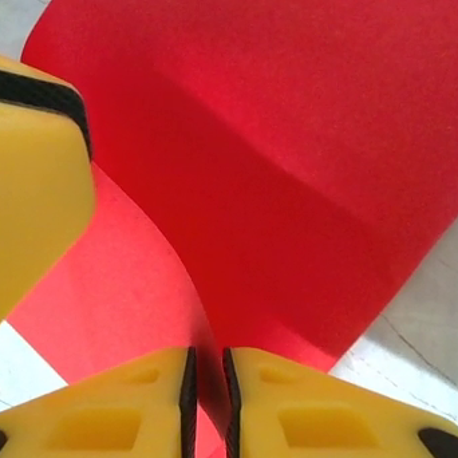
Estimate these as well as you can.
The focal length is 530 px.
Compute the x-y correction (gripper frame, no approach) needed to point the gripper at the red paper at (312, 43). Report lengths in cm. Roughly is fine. Right 2 cm, up 5 cm
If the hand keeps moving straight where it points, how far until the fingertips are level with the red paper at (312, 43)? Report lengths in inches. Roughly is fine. About 1 in
